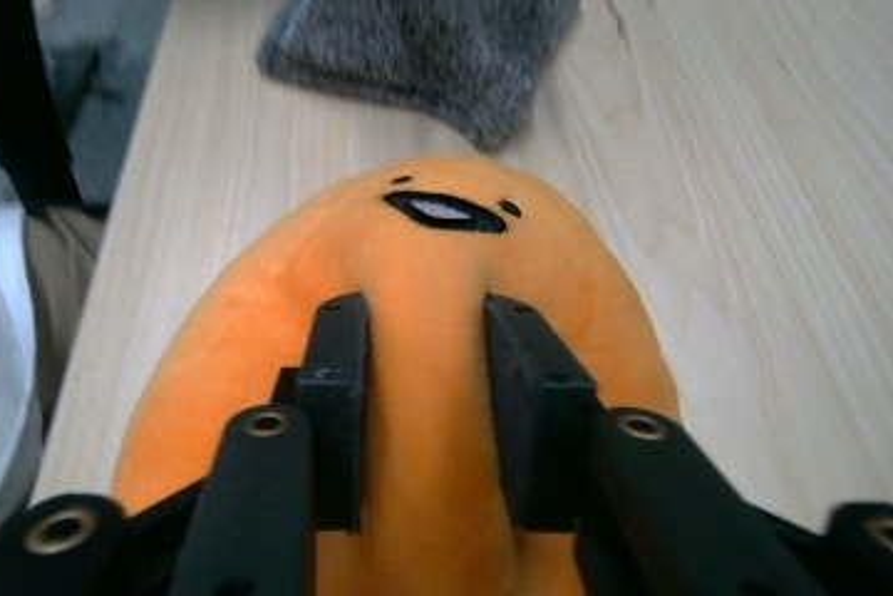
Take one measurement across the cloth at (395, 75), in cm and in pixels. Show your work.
Real span ≈ 13.8 cm
Endpoints: (269, 75), (539, 75)
Span in pixels = 539 - 269 = 270 px
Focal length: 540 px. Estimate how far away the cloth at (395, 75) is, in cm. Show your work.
Depth = focal length × real span / span in pixels = 540 × 13.8 / 270 = 27.6 cm
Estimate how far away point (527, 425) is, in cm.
7.5
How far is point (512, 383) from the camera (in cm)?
8.1
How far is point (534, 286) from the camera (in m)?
0.12
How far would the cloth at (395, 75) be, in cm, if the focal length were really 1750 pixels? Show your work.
Depth = focal length × real span / span in pixels = 1750 × 13.8 / 270 = 89.4 cm
